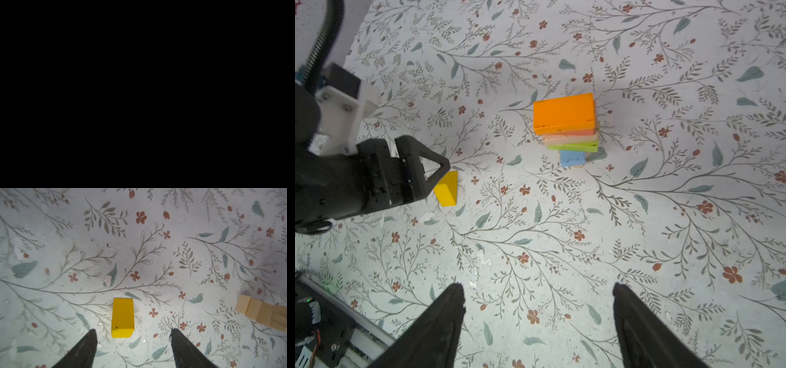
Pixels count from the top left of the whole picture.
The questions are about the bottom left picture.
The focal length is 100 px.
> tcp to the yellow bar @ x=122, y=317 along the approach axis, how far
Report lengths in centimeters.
About 3.6 centimeters.
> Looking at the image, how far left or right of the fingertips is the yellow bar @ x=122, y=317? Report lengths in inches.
About 0.6 inches to the left.
